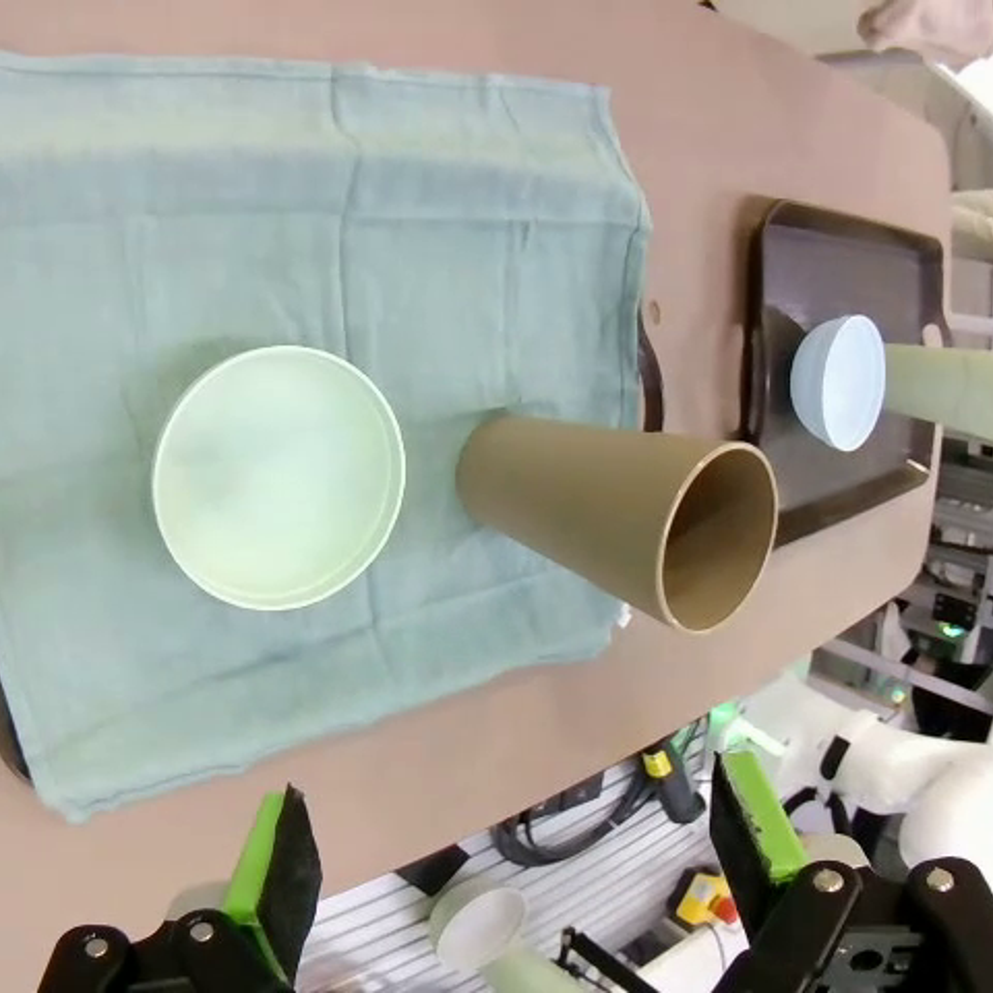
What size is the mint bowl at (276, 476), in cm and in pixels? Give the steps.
Actual size: about 11.9 cm
Edge pixels: (278, 346), (278, 611)
Size in the image = 611 - 346 = 265 px
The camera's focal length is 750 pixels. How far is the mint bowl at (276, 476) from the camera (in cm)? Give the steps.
Depth = focal length * actual size / size in the image = 750 * 11.9 / 265 = 33.7 cm
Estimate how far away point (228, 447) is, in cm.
32.4
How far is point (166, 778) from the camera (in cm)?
35.1
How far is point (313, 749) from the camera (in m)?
0.420
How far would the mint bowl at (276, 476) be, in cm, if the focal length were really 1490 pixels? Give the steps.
Depth = focal length * actual size / size in the image = 1490 * 11.9 / 265 = 66.9 cm
